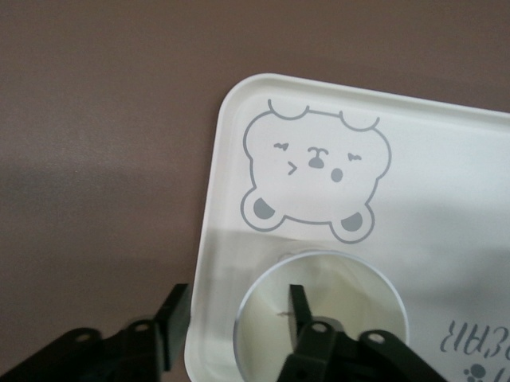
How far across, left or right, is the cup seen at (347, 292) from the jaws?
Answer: Maybe 7.0cm right.
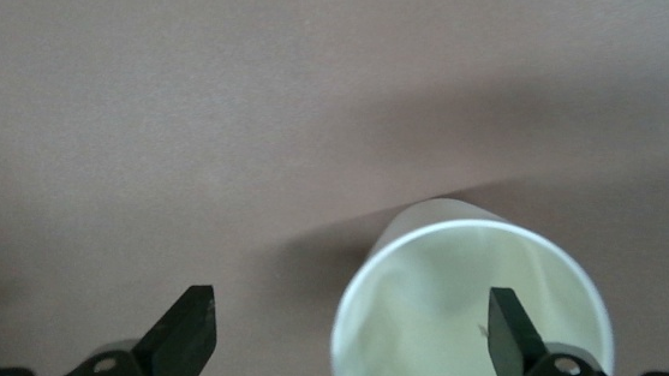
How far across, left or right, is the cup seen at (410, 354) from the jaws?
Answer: Maybe 2.2cm right.
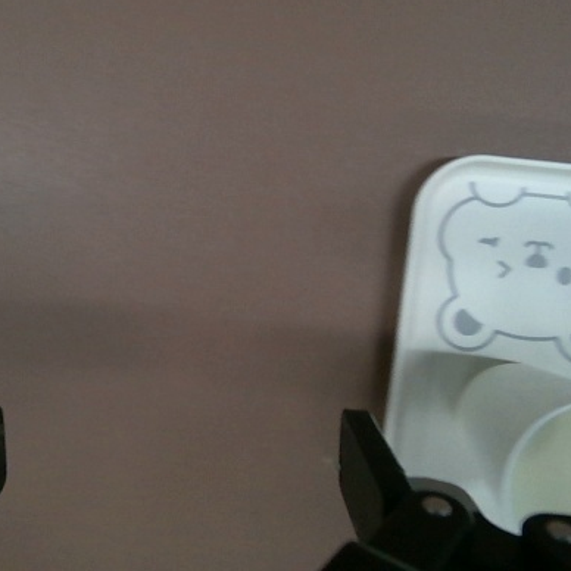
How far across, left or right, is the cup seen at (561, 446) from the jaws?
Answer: Maybe 20.0cm right.
